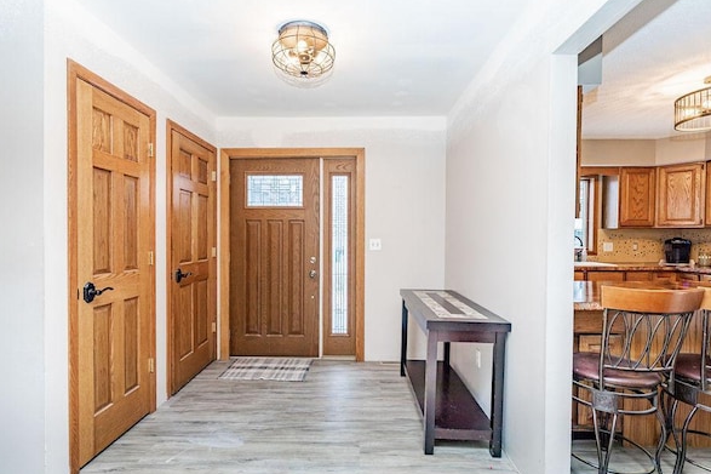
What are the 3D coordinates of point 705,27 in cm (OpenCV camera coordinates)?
(193, -116, 225)

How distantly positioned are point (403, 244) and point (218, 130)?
2.11 metres

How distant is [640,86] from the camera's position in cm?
316

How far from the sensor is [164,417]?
8.75 ft

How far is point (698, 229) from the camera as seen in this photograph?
4.77 m

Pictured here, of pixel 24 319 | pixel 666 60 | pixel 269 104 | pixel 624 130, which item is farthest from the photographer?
pixel 624 130

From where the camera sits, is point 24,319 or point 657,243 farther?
point 657,243

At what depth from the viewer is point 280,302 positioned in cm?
402

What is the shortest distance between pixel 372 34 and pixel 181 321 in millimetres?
2497

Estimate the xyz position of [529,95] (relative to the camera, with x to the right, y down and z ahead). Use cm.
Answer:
(85, -69, 199)

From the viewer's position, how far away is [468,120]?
3061 mm

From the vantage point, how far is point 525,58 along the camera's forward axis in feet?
6.78

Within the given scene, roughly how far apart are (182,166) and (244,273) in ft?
4.14

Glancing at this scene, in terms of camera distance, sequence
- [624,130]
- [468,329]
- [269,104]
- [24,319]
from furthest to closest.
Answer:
1. [624,130]
2. [269,104]
3. [468,329]
4. [24,319]

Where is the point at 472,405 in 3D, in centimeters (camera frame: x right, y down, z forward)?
(76, 109, 259)

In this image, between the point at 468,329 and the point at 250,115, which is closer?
the point at 468,329

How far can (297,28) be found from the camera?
7.14 ft

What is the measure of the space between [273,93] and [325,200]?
1.15 metres

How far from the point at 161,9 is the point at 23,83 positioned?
2.40ft

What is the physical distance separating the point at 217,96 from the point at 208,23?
1178 millimetres

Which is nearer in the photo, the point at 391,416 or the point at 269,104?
the point at 391,416

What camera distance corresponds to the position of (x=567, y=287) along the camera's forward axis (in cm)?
179

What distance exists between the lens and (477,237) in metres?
2.81
